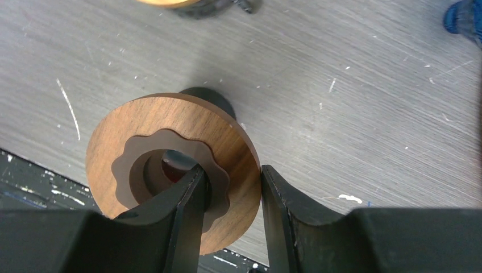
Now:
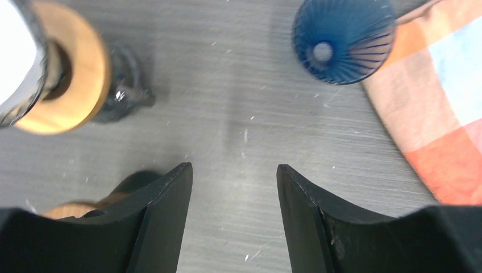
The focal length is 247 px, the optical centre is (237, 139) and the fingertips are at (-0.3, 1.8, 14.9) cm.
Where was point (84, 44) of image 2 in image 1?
out of view
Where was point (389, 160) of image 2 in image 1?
[464, 157]
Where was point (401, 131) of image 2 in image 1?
out of view
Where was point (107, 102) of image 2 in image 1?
out of view
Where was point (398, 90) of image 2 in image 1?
out of view
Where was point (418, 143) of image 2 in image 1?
out of view
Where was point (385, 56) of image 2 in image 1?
out of view
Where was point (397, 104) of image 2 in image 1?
out of view
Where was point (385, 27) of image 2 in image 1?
out of view
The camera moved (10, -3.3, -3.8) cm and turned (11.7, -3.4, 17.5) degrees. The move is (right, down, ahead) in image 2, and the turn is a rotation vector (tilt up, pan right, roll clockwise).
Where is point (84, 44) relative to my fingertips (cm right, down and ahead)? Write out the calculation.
Match in image 1: out of view, so can't triangulate
Estimated depth ~ 22.0 cm
Right of the camera ~ -13.8 cm
Down from the camera ~ -8.6 cm
Offset = (right, down, depth) - fingertips = (-13.8, -8.6, 22.0) - (-0.3, 1.8, 14.9) = (-13.5, -10.4, 7.1) cm
Between the fingers? no
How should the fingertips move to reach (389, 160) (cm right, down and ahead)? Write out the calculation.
Match in image 1: (464, 157)
Lens distortion: small
With the camera's turn undone = (464, 157) rotated by (-11.7, 3.4, -17.5) degrees = (497, 133)
Disparity in x = 497 - 389 = 108 px
Pixels from centre = 497 - 237 = 260 px
Depth = (focal length * move right - pixels from centre * move ahead) / disparity = (247 * 10 - 260 * (-3.8)) / 108 = (2470 - (-988)) / 108 = 3458 / 108 = 32.0 cm
Right of the camera = (x - centre x) * depth / focal length = (389 - 237) * 32.0 / 247 = 19.7 cm
Down from the camera = (y - centre y) * depth / focal length = (160 - 139) * 32.0 / 247 = 2.7 cm
Offset = (right, down, depth) - fingertips = (19.7, 2.7, 32.0) - (-0.3, 1.8, 14.9) = (20.0, 0.9, 17.1) cm
Between the fingers? no
